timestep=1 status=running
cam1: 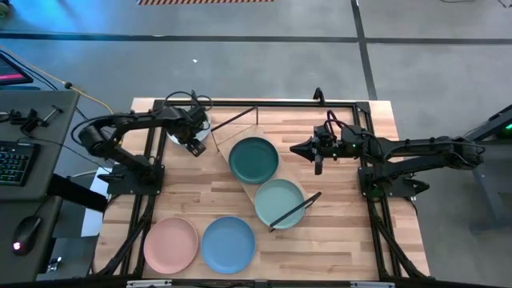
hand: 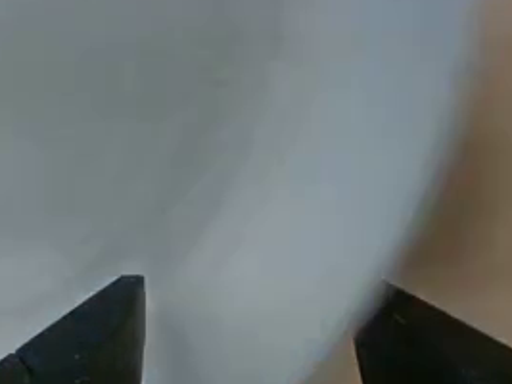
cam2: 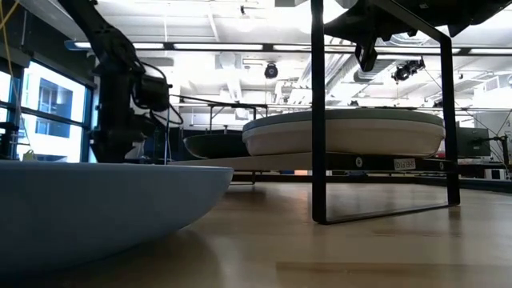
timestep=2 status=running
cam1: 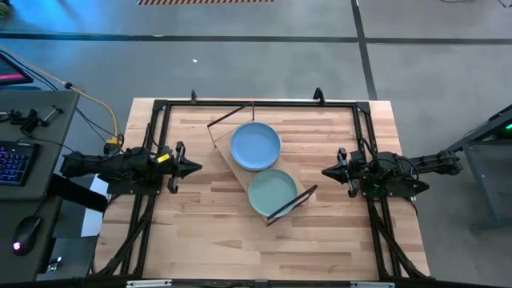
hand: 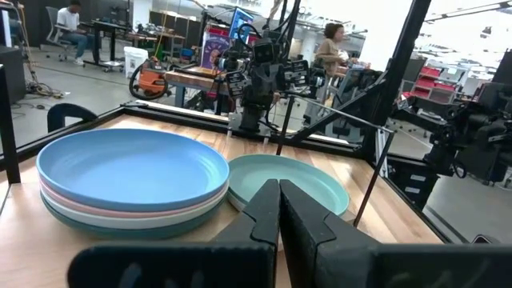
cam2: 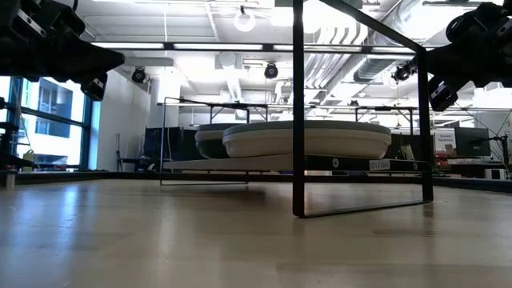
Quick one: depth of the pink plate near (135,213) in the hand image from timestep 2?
23.2 centimetres.

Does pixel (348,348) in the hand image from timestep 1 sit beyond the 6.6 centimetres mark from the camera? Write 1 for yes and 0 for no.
1

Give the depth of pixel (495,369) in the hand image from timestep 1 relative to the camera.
7.4 centimetres.

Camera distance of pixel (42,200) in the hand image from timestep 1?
11.5 centimetres.

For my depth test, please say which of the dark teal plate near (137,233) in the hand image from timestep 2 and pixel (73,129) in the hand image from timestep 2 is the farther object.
Pixel (73,129) in the hand image from timestep 2.

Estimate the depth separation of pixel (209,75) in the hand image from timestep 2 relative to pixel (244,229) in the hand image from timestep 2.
183.2 centimetres.

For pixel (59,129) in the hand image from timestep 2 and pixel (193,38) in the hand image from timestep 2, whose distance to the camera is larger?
Pixel (193,38) in the hand image from timestep 2.

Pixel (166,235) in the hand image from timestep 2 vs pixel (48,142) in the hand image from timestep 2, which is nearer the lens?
Pixel (166,235) in the hand image from timestep 2.

